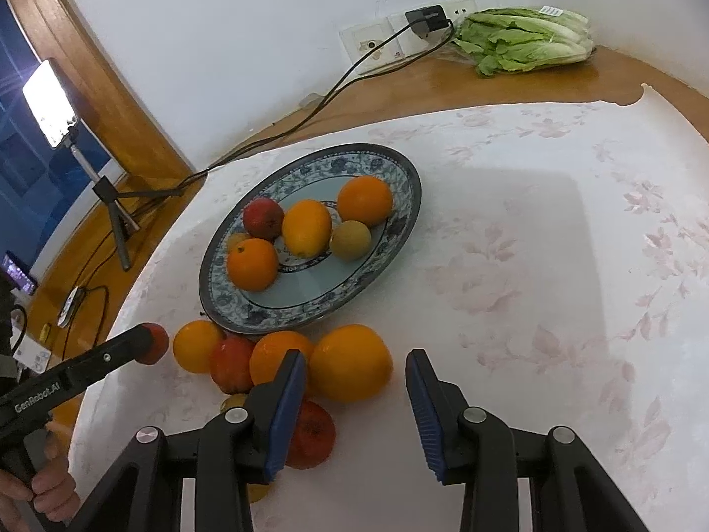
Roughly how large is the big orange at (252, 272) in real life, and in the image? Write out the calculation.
Actual size ≈ 3.4 cm
Edges: (252, 238), (252, 291)
Size in the image = 291 - 238 = 53 px
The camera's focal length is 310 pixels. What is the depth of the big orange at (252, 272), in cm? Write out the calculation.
Distance = focal length × actual size / size in the image = 310 × 3.4 / 53 = 19.9 cm
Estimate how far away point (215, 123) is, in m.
0.42
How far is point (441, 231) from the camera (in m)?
0.17
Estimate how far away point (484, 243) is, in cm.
15.9
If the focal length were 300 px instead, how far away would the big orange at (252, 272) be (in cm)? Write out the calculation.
Distance = focal length × actual size / size in the image = 300 × 3.4 / 53 = 19.2 cm
